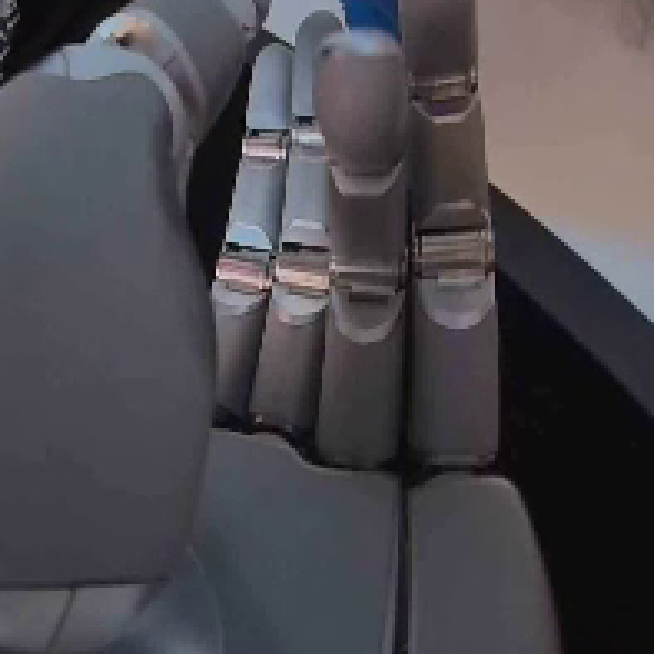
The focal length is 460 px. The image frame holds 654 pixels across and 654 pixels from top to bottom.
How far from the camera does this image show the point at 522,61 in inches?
5.63

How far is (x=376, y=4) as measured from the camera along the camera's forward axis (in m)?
0.142

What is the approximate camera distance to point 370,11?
0.472ft

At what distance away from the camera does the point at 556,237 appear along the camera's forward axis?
0.215m

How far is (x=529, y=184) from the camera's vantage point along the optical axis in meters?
0.204

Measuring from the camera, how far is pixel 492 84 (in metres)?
0.165

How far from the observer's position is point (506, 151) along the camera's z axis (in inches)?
7.79

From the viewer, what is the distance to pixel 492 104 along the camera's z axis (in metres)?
0.177
